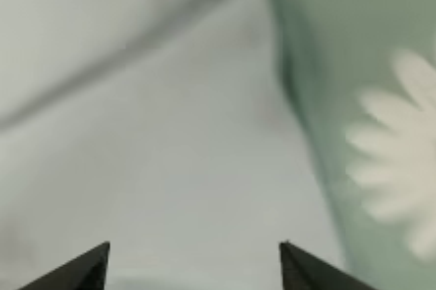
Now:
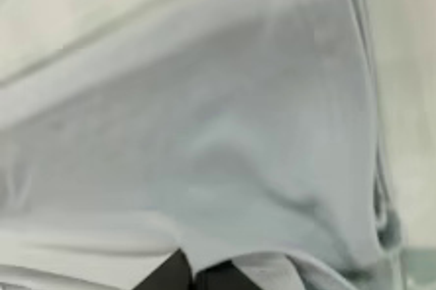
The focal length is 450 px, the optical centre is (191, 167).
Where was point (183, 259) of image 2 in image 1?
on the gripper
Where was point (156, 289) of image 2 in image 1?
on the gripper
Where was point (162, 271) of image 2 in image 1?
on the gripper
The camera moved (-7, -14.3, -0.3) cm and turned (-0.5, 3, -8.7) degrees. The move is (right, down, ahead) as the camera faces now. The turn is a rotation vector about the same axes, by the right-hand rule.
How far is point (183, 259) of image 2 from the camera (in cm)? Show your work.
Match in image 1: it moves with the camera, so can't triangulate
Depth ≈ 17.4 cm
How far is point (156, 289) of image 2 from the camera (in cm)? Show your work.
Match in image 1: it moves with the camera, so can't triangulate
Depth ≈ 14.3 cm
